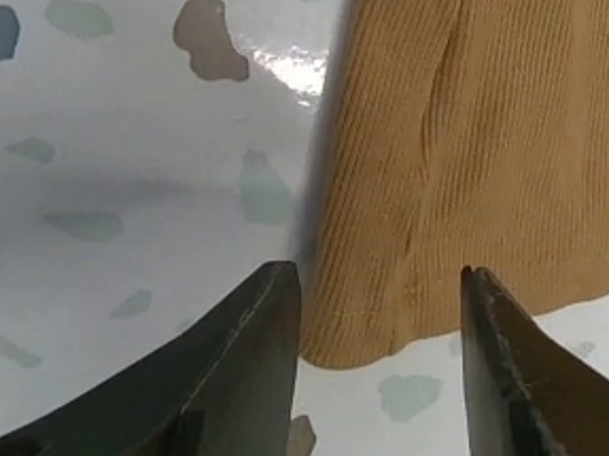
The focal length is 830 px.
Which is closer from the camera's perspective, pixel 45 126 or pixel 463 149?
pixel 45 126

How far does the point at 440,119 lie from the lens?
18.3cm

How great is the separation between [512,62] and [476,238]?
0.149 ft

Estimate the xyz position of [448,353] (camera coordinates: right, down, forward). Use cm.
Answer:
(3.9, 3.3, 22.3)

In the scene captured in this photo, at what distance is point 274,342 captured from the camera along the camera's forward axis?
0.399 ft

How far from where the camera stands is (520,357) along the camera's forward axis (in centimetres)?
9.8

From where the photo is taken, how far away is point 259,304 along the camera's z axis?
12.2 cm

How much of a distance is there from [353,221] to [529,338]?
0.088 m

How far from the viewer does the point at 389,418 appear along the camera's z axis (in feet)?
0.738

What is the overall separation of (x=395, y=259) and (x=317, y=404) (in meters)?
0.044

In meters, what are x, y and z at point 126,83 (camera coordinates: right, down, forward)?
(-0.033, -0.027, 0.158)

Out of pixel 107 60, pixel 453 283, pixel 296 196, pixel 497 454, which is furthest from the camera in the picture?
pixel 453 283

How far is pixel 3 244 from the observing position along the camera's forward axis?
165 mm

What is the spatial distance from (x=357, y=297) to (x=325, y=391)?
0.029 metres

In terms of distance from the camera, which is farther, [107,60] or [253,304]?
[107,60]

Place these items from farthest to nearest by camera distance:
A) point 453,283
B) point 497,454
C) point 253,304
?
point 453,283 → point 253,304 → point 497,454

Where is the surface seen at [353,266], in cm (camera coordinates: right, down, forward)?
(1.2, 0.9, 19.3)

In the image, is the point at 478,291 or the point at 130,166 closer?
the point at 478,291

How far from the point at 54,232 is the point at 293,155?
0.049 m

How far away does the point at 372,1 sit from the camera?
0.166 metres

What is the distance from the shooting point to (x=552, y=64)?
0.188 metres

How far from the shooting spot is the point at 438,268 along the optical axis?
20.3cm

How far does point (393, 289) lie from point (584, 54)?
0.240ft
